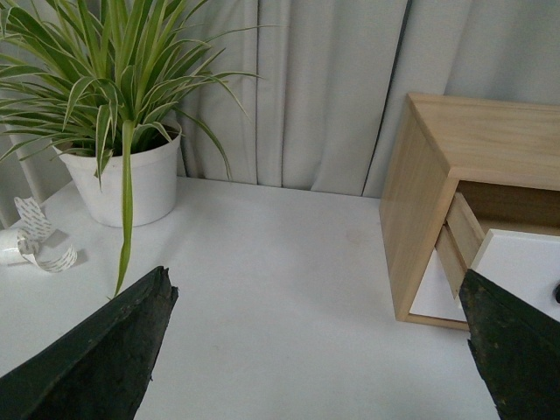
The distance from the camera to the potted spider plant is 41.1 cm.
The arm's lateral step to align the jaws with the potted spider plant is 19.5 cm left.
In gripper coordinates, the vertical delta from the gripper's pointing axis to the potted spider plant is 2.1 cm up.
